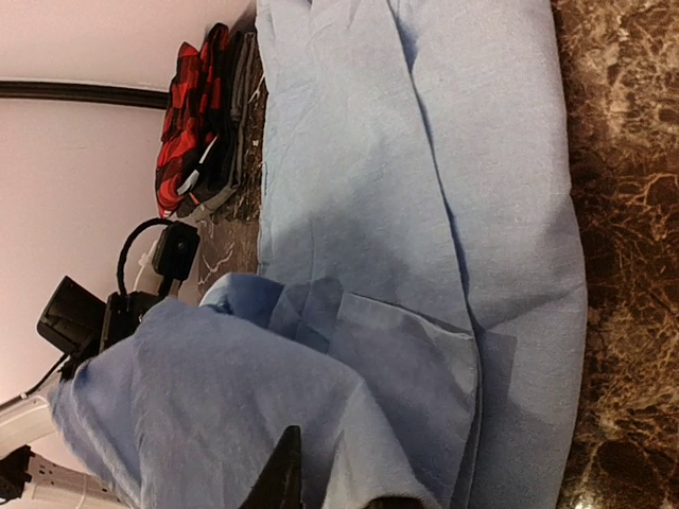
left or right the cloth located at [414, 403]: right
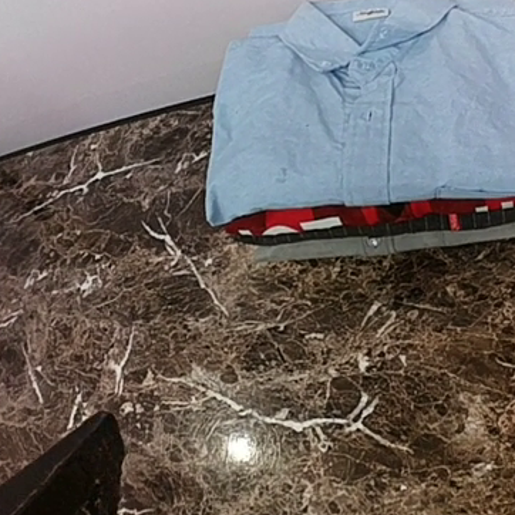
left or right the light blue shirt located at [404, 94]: right
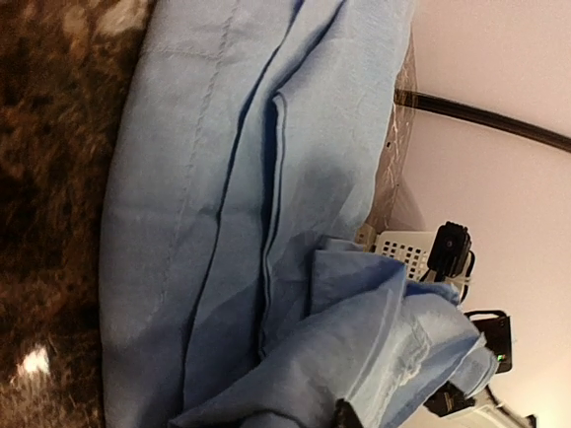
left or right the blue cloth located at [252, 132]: left
